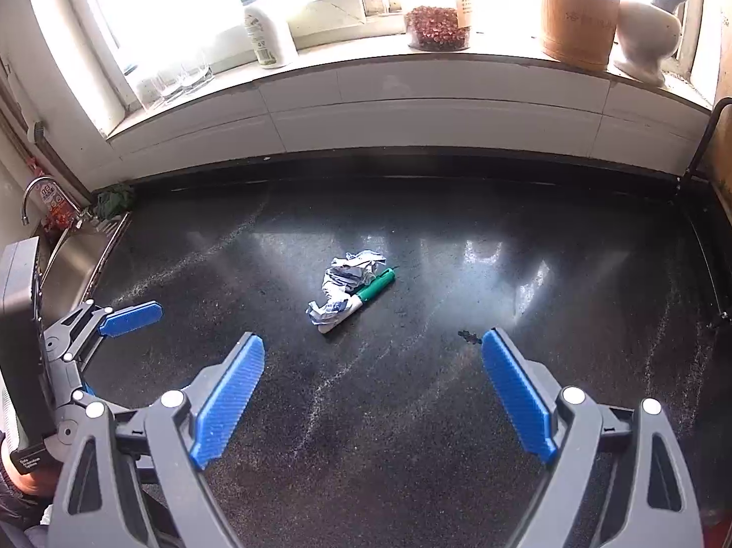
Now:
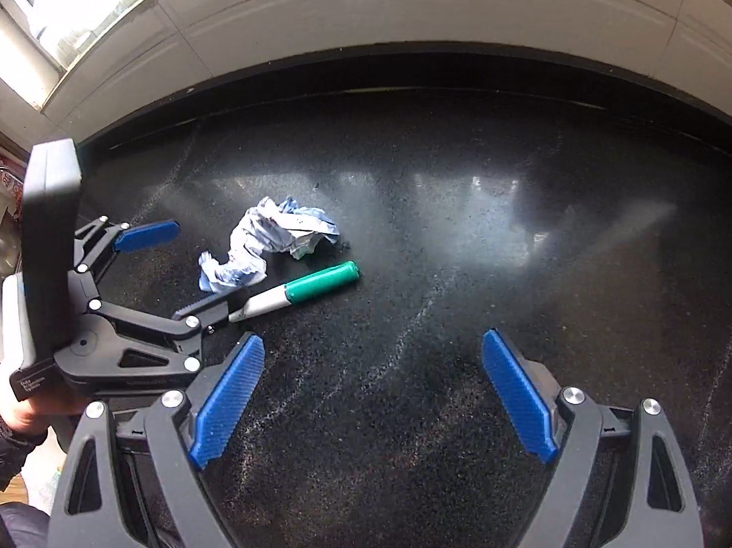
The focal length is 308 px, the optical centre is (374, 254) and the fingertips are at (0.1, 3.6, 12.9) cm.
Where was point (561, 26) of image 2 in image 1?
[523, 133]
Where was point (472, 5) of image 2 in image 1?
[468, 124]
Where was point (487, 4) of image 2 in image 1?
[477, 123]
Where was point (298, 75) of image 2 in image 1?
[352, 162]
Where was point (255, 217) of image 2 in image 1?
[334, 266]
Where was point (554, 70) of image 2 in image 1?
[519, 163]
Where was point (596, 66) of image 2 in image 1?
[548, 156]
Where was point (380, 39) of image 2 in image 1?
[412, 143]
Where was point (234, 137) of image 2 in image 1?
[301, 200]
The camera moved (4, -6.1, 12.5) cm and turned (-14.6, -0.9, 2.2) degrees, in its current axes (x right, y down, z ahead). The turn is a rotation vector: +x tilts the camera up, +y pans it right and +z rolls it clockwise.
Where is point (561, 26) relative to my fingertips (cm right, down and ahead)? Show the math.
In image 1: (523, 133)
Lens distortion: too large to triangulate
Estimated depth: about 15.1 cm
Right of the camera: about 14.3 cm
Down from the camera: about -17.4 cm
From the fingertips = (right, down, depth) - fingertips = (14.3, -17.4, 15.1) - (0.1, 3.6, 12.9) = (14.2, -21.0, 2.2) cm
Between the fingers? no
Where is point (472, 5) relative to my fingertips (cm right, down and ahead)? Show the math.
In image 1: (468, 124)
Lens distortion: too large to triangulate
Estimated depth: about 16.1 cm
Right of the camera: about 7.2 cm
Down from the camera: about -18.3 cm
From the fingertips = (right, down, depth) - fingertips = (7.2, -18.3, 16.1) - (0.1, 3.6, 12.9) = (7.1, -21.9, 3.2) cm
Between the fingers? no
